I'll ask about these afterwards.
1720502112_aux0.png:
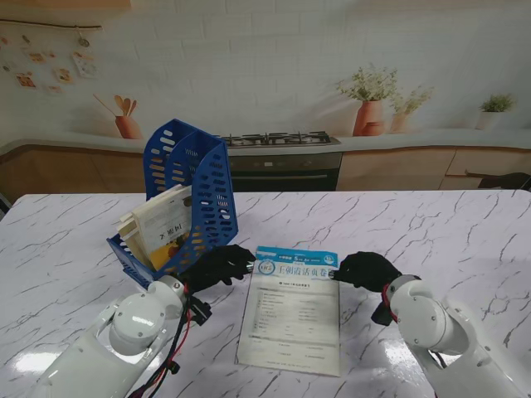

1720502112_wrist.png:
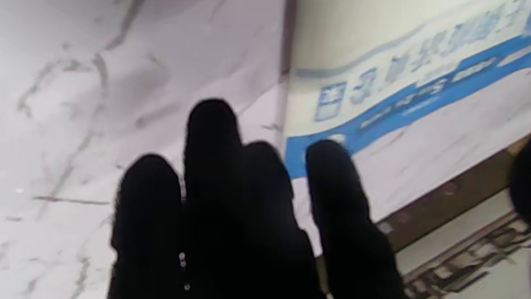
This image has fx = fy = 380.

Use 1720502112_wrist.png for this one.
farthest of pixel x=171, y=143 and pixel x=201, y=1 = pixel x=171, y=143
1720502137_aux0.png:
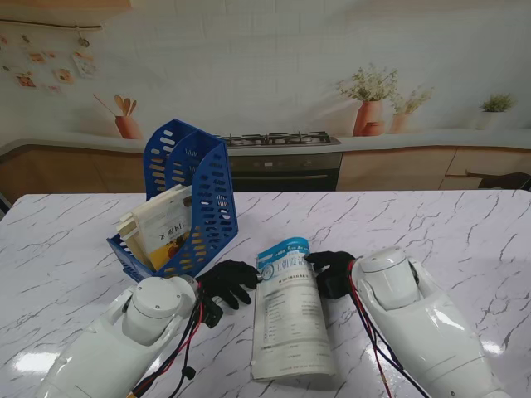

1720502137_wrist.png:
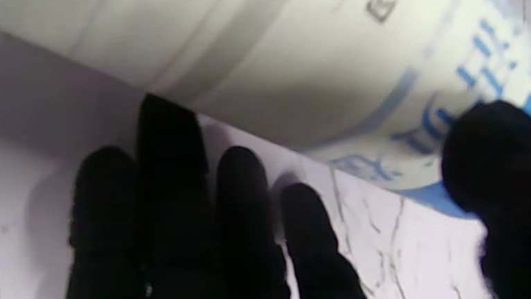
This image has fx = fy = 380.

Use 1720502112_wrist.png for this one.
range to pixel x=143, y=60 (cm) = 11.5
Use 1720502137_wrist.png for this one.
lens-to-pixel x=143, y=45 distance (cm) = 7.6
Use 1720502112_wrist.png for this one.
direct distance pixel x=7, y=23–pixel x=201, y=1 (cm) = 5.0
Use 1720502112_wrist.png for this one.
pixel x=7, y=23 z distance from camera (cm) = 8.8
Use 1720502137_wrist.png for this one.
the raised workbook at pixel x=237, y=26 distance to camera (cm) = 7.4
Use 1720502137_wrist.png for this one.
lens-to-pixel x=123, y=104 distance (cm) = 11.9
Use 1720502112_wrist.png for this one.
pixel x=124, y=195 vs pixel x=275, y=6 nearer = pixel x=124, y=195
